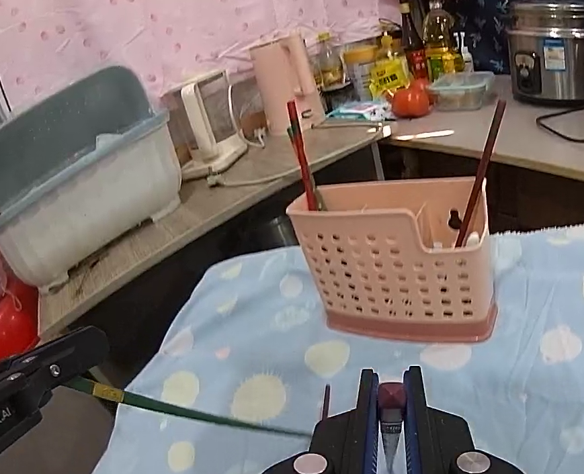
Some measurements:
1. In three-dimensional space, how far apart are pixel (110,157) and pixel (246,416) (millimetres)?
Approximately 511 millimetres.
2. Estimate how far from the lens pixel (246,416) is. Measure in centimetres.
Approximately 38.8 centimetres.
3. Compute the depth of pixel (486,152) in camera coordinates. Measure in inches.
Approximately 13.0 inches.
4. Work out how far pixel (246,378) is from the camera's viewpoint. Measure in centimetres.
Approximately 43.2 centimetres.
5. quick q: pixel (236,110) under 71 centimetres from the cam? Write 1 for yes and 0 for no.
0
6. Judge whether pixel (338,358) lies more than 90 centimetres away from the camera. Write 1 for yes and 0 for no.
0
